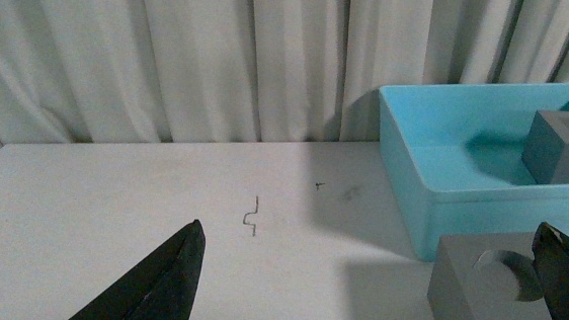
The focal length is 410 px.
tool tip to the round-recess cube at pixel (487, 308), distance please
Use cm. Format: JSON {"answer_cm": 23}
